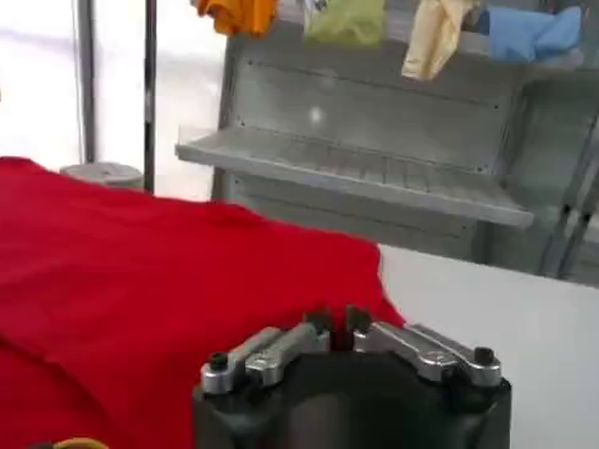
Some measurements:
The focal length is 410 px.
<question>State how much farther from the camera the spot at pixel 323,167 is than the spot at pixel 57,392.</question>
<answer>Close to 32.4 inches.</answer>
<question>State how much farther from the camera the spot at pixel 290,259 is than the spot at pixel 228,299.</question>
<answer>Close to 3.1 inches.</answer>
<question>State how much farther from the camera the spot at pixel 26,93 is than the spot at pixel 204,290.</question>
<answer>Close to 59.0 inches.</answer>
